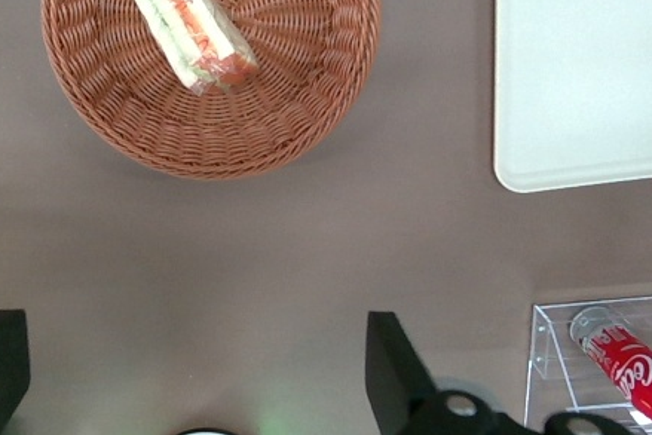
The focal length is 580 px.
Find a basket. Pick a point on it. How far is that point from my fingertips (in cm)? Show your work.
Where the fingertips would meet: pixel (202, 319), depth ≈ 16.3 cm
Basket: pixel (317, 92), depth ≈ 54.7 cm
Ahead = object depth - fingertip depth = 54.7 - 16.3 = 38.4 cm
Right of the fingertips ≈ 8.1 cm
Down from the fingertips ≈ -9.3 cm
Total distance = √(ahead² + right² + down²) = √(38.4² + 8.1² + (-9.3)²) = 40.3 cm
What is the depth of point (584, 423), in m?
0.10
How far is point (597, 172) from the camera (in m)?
0.60
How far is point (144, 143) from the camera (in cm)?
54.6
